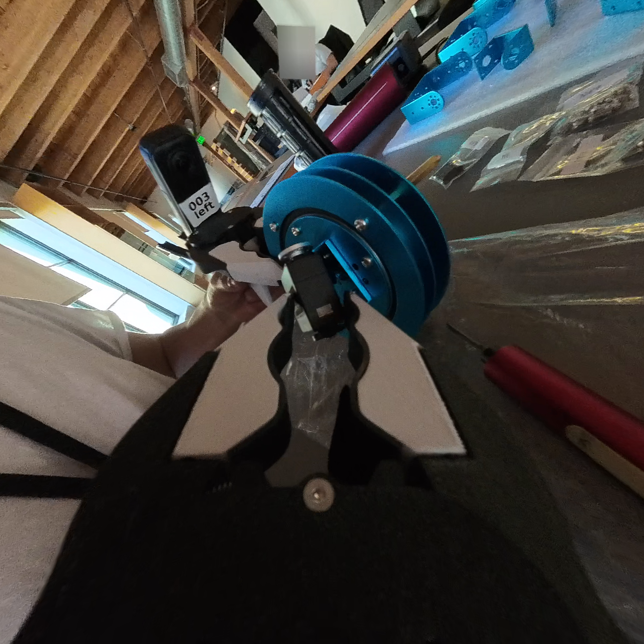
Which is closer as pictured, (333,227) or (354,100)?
(333,227)

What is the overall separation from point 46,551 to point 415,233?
28.5 cm

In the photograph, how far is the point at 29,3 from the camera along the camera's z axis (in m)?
2.724

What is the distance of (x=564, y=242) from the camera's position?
142 mm

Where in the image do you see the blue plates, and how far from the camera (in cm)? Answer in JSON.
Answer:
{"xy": [393, 216], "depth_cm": 11.9}

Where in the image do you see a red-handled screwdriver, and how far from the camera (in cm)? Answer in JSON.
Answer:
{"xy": [557, 393], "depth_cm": 10.0}

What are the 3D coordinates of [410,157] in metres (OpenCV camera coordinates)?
(0.108, -0.202, 0.333)

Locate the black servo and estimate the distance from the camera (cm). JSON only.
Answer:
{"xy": [312, 285], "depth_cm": 13.7}

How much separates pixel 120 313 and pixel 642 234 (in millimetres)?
4568

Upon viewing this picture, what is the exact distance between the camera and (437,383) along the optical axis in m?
0.080

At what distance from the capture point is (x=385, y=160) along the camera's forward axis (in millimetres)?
390

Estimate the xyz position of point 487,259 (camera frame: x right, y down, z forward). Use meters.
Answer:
(0.105, -0.040, 0.171)

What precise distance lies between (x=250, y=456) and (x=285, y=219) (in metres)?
0.134

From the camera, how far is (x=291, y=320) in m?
0.121

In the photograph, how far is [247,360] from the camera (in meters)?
0.089

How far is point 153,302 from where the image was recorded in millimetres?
4521

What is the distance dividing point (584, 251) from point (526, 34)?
25.5 cm

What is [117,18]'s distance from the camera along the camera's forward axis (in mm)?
3626

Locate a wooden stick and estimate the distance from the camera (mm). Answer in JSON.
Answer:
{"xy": [606, 460], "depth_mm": 85}

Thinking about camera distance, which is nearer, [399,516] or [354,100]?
[399,516]

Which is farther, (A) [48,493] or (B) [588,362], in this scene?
(A) [48,493]
